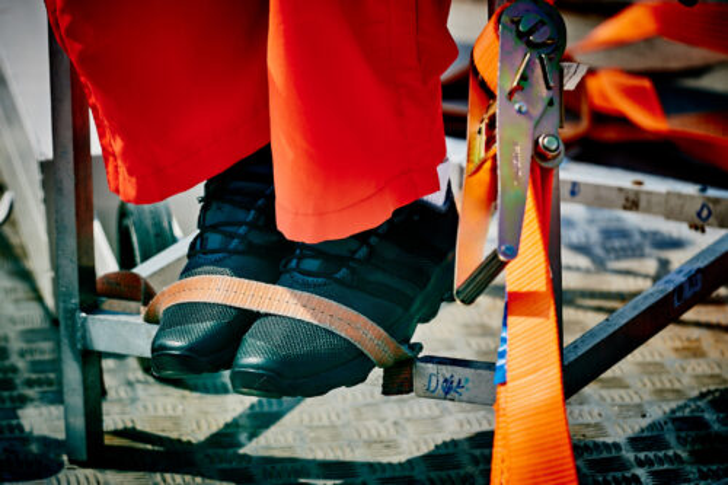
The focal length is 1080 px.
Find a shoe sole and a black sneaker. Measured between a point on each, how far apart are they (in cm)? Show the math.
Shoe sole: pixel (355, 364), depth ~ 97.4 cm
Black sneaker: pixel (224, 255), depth ~ 101.5 cm
Difference in the image plane ~ 15.8 cm
Depth difference = 101.5 - 97.4 = 4.1 cm
Straight-line distance = sqrt(difference in the image plane**2 + depth difference**2) = sqrt(15.8**2 + 4.1**2) = 16.3 cm
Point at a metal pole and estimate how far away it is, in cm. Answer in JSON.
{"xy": [74, 258], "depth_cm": 114.3}
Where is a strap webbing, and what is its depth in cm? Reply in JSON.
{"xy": [532, 361], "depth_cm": 86.2}
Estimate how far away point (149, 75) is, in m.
0.94
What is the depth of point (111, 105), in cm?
95.1
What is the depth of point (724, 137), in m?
1.49
